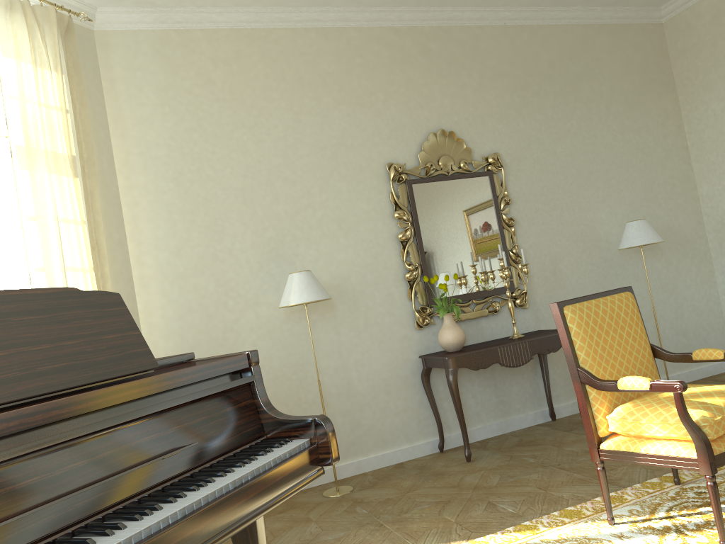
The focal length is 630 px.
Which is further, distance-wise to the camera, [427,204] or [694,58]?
[694,58]

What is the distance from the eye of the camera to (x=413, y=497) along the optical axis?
394 centimetres

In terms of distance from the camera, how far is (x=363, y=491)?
4251 millimetres

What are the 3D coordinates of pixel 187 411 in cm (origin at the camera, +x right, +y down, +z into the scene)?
(-51, 41, 184)

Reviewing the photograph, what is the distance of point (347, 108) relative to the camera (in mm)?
5034

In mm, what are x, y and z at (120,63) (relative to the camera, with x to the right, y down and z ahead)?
(-1727, -1489, 4485)

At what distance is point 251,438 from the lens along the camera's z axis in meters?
2.05

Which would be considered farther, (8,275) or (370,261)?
(370,261)

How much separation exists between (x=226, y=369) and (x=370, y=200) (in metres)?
3.16

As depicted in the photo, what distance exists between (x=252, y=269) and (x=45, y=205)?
148 cm

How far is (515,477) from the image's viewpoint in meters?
3.97

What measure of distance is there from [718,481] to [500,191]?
2836mm

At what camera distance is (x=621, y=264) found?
5.78 metres

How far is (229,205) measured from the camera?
4633 mm

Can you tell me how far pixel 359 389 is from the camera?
4.81 m

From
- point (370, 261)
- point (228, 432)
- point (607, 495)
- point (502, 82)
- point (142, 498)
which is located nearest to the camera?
point (142, 498)

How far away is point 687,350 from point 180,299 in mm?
4643

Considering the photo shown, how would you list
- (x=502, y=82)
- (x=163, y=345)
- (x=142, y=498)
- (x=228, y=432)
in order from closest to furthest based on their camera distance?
(x=142, y=498)
(x=228, y=432)
(x=163, y=345)
(x=502, y=82)

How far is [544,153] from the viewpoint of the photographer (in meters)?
5.63

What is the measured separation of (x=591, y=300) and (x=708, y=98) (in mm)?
3876

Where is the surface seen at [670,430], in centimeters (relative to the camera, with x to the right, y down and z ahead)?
(133, 68, 271)

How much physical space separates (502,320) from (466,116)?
1772mm

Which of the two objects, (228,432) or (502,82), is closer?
(228,432)
